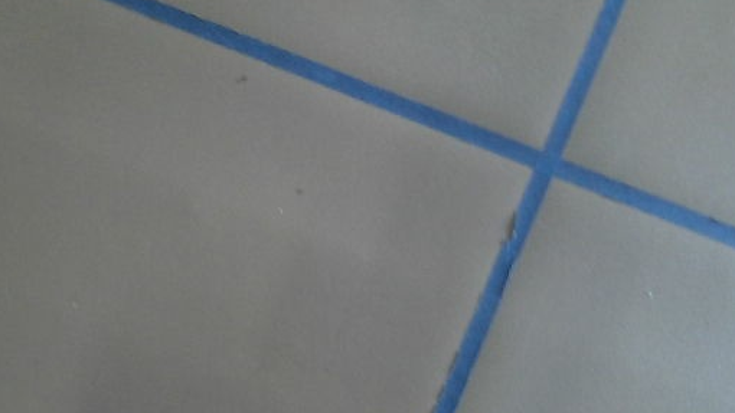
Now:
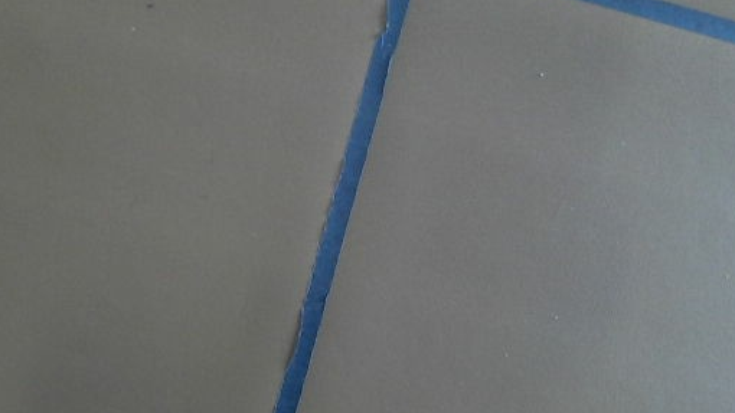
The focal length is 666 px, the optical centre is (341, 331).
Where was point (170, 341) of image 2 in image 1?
out of view
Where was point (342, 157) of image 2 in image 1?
[457, 348]
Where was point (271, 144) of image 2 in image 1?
[394, 328]
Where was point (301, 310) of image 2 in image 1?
out of view
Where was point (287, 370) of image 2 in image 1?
out of view
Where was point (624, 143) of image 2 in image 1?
[720, 366]
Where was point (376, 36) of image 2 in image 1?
[502, 242]
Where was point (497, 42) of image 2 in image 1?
[612, 260]
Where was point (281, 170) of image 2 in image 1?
[400, 353]
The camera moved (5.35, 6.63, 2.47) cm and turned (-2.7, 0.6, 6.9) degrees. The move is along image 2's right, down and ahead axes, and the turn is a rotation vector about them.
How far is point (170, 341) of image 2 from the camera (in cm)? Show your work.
Same point in image 1: out of view, so can't triangulate
Depth by eye ≈ 30.8 cm
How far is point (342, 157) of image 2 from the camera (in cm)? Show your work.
Same point in image 1: (457, 348)
Lens distortion: small
With the camera's turn undone = (457, 348) rotated by (2.7, -0.6, -6.9) degrees = (449, 303)
Disparity in y = 303 − 157 = 146 px
Pixels from centre = 303 − 331 = -28 px
Depth = (focal length × move down − pixels from centre × move ahead) / disparity = (666 × 6.63 − (-28) × 2.47) / 146 = (4415.58 − (-69.16)) / 146 = 4484.74 / 146 = 30.7 cm
